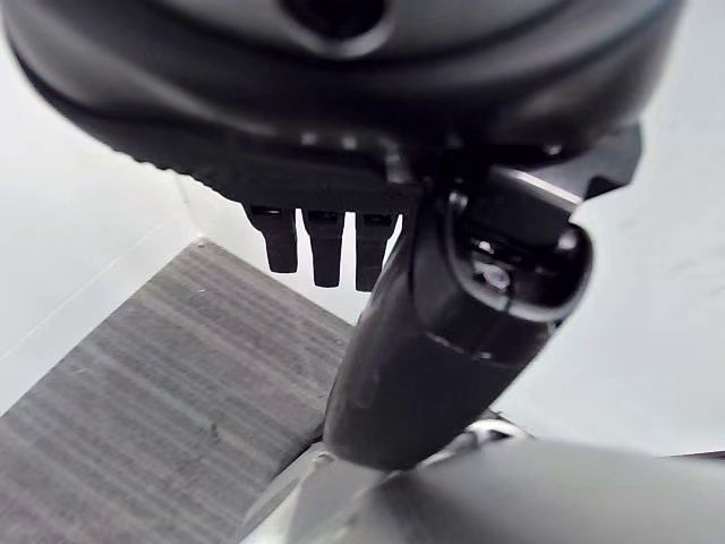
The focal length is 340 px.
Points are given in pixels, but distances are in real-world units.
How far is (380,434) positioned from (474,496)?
0.027 m

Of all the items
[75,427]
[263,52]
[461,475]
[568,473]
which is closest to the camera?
[263,52]

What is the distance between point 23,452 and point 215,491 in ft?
1.050

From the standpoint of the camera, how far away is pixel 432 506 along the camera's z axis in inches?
3.20

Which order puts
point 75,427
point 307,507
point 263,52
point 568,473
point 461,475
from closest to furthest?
point 263,52
point 568,473
point 461,475
point 307,507
point 75,427

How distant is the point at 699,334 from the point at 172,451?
74.2cm

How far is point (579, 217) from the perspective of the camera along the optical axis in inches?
10.97

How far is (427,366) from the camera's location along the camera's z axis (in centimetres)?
6.5

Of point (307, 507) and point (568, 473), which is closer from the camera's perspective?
point (568, 473)

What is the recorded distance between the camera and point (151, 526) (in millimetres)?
546

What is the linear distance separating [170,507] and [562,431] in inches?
26.75

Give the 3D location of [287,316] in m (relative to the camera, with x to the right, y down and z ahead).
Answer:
(-0.197, 0.064, 0.730)

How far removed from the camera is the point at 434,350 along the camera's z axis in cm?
6.2

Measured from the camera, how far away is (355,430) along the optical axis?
8.9cm

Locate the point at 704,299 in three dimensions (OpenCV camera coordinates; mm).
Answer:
(270, 11, 282)

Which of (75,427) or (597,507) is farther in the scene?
(75,427)

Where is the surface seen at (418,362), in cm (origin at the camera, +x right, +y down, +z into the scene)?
(0.8, 1.4, 6.6)

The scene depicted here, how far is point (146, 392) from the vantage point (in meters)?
0.623

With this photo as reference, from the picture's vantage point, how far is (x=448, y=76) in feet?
0.155

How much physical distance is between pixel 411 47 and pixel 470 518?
0.300 ft

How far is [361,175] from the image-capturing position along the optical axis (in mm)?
63

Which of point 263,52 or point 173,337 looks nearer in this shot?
point 263,52

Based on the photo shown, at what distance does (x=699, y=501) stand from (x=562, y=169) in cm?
6.7
